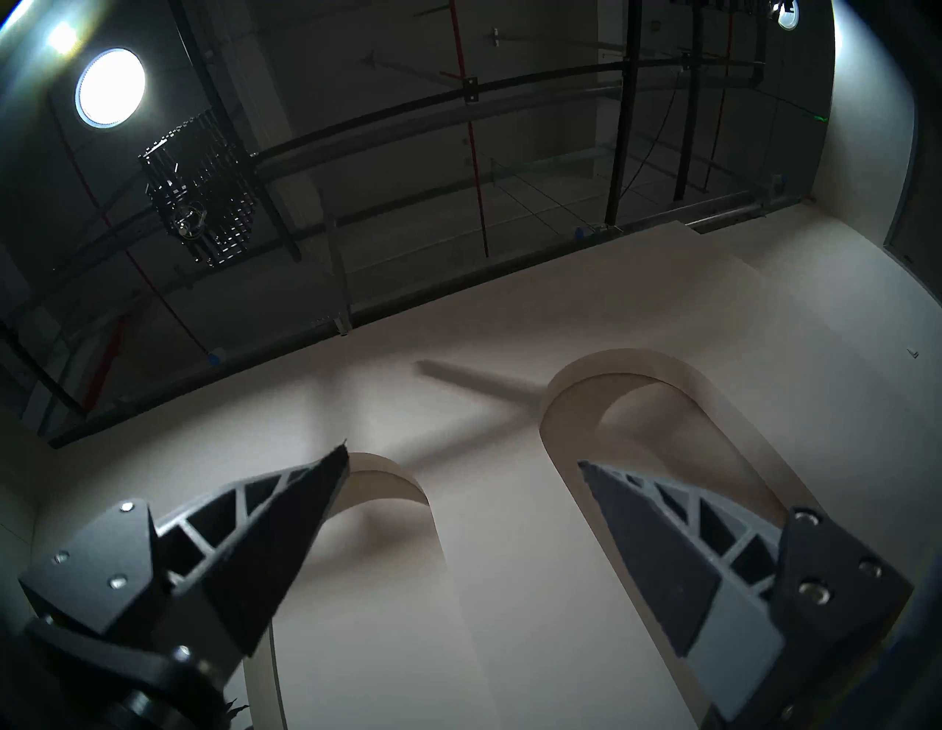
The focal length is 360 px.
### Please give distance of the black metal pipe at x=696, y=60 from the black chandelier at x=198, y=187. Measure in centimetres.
226.7 cm

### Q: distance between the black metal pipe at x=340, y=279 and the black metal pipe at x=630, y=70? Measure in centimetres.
206.5 cm

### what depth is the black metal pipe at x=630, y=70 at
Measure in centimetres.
138.1 cm

